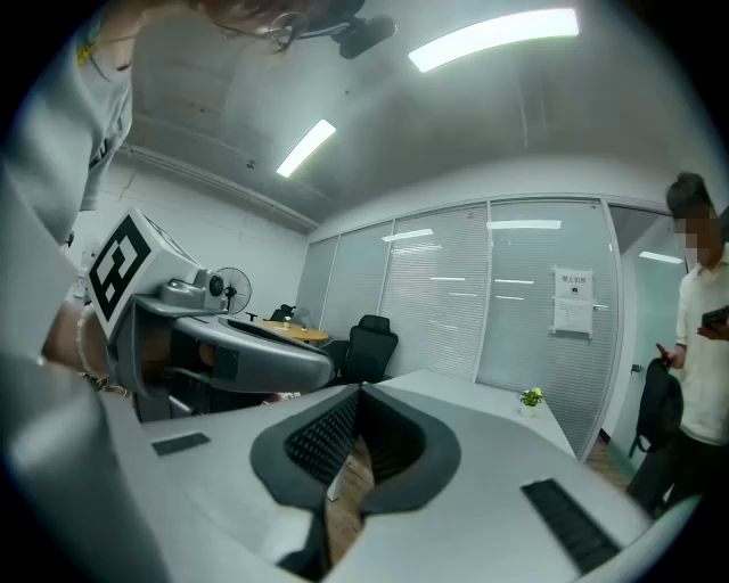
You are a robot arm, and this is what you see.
Query: How far is pixel column 350, row 189 located from the table seen at column 467, row 400, in feet? No need to be exact. Leave out the unit.
Result: 11
Query: closer to camera: the table seen at column 467, row 400 or pixel column 256, row 269?
Result: table seen at column 467, row 400
Query: How far into the scene is pixel column 350, row 189, counting from the camera, in feet? No need to be exact. Leave out the unit.
Result: 9
Query: How much distance separates the camera from pixel column 474, row 323, in feet? No need to be exact. Leave out the unit.
Result: 4
Query: From the camera, how far is pixel column 213, row 212, in feet? No need to be exact. Leave out the unit.
Result: 7
